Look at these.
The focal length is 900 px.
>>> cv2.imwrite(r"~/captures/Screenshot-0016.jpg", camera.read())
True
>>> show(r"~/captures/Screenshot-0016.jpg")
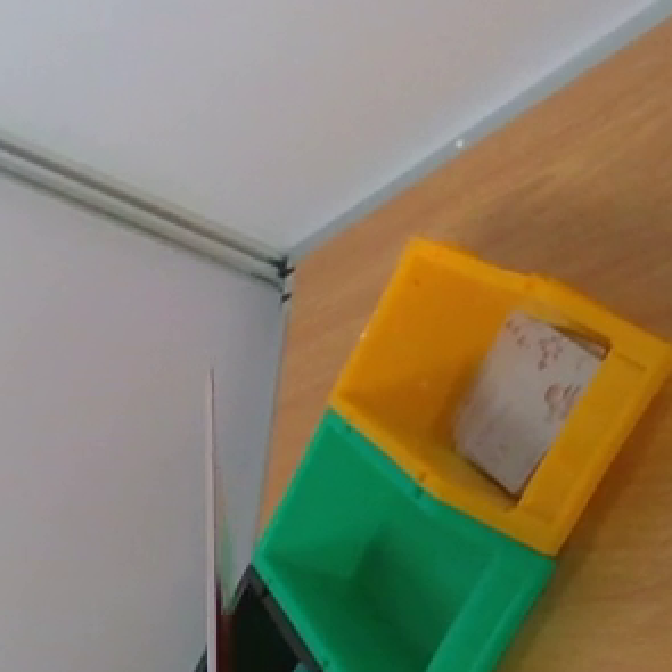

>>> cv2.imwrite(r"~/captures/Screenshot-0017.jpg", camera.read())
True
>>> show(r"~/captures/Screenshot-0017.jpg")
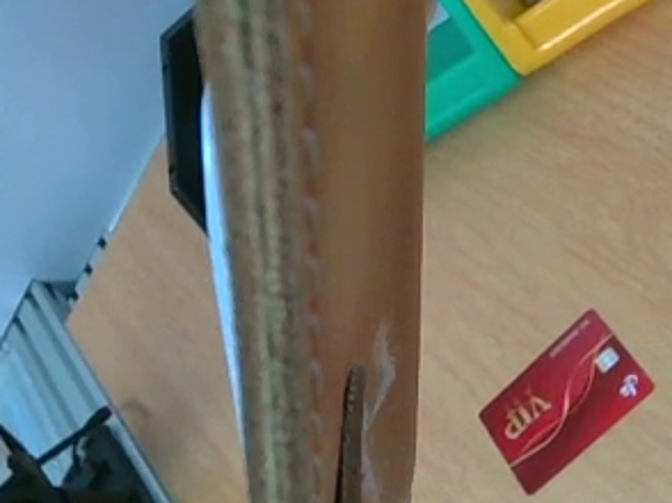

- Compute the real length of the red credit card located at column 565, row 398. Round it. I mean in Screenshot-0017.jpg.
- 8 cm end to end.
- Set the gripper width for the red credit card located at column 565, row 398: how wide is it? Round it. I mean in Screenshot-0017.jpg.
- 5 cm wide.
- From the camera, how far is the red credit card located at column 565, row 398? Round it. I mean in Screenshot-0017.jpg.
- 45 cm or so.
